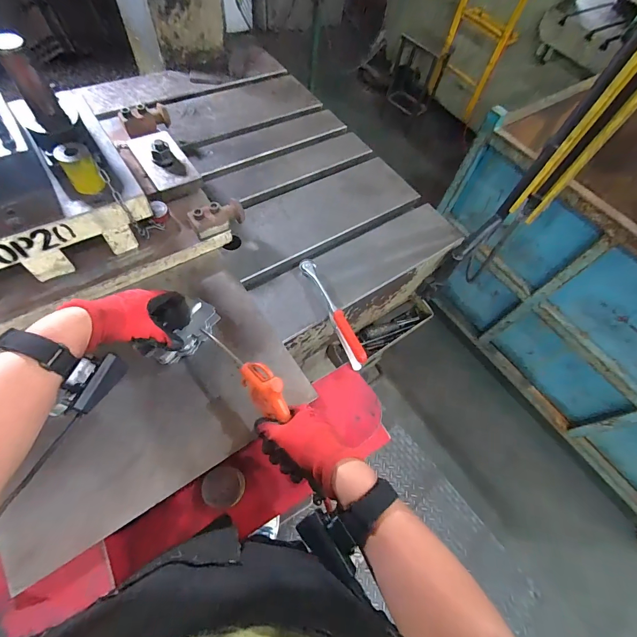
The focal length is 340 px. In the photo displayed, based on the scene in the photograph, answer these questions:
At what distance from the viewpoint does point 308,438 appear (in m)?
0.400

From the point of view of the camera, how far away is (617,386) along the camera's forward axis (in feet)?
5.974

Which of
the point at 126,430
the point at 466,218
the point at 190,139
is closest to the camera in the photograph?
the point at 126,430

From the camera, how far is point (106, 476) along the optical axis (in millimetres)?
454

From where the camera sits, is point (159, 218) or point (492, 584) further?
point (492, 584)

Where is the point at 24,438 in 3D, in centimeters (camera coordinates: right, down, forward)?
(-27.7, 11.4, 31.9)

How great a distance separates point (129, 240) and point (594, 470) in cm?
256.8

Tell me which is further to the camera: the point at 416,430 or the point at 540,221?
the point at 540,221

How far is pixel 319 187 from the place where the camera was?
31.52 inches

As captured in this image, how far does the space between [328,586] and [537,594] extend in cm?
160.9

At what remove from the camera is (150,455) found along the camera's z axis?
0.472 m

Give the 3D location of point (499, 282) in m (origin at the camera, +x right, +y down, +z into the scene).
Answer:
(1.039, -0.208, 1.941)

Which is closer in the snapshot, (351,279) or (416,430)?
(351,279)

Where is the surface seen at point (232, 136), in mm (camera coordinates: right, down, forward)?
(-220, -466, 864)

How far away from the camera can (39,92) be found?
0.483 meters

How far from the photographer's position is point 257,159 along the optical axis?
0.823 m

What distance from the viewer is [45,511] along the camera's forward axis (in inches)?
17.03

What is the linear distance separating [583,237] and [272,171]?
1646 millimetres

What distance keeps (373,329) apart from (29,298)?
2.395 feet

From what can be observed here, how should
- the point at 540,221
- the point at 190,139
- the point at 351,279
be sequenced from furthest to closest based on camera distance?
1. the point at 540,221
2. the point at 190,139
3. the point at 351,279

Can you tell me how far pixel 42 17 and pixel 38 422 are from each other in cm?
227.3

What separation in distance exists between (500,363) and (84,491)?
2.247 metres

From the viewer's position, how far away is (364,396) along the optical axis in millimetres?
538
